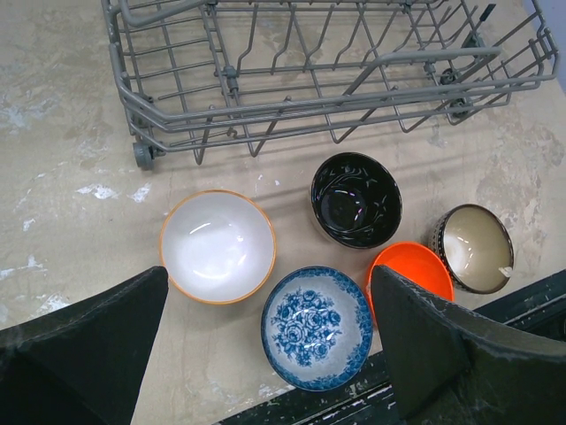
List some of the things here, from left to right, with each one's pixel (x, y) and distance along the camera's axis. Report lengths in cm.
1. gray dish rack: [197, 76]; 42.5 cm
2. white bowl: [217, 246]; 37.0 cm
3. blue floral bowl: [317, 322]; 38.8 cm
4. black bowl: [355, 200]; 43.3 cm
5. orange bowl: [415, 261]; 41.3 cm
6. beige patterned bowl: [476, 249]; 46.6 cm

